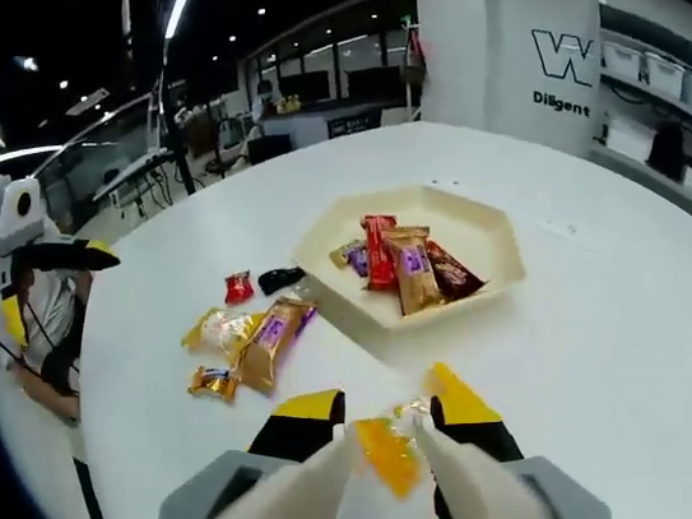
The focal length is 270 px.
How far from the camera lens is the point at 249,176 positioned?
59.8 cm

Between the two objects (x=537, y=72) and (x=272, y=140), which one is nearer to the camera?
(x=537, y=72)

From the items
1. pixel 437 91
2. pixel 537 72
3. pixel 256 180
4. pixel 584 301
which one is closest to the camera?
pixel 584 301

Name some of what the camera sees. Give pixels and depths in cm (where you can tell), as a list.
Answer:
- small red packet (238,286): 25.3 cm
- white round tabletop (648,337)
- orange sweet (388,453): 12.0 cm
- cream six-sided tray (495,227): 25.4 cm

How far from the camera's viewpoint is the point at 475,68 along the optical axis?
166.8cm

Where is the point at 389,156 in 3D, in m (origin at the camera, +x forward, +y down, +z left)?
(0.572, -0.234, -0.092)

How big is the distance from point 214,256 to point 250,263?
6.7 centimetres

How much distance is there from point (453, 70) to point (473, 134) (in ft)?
5.662

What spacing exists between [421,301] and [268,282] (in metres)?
0.145

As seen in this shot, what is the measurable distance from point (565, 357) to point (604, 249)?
20.9cm

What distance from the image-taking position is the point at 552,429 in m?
0.105

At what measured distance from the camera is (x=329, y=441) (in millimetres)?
66

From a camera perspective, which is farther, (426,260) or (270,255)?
(270,255)

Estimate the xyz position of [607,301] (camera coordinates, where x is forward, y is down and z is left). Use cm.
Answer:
(16.8, 3.8, -25.2)

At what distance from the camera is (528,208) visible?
1.059 feet

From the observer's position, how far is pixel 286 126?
7.669ft

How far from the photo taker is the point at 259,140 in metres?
2.470

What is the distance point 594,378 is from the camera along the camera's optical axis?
11.9cm
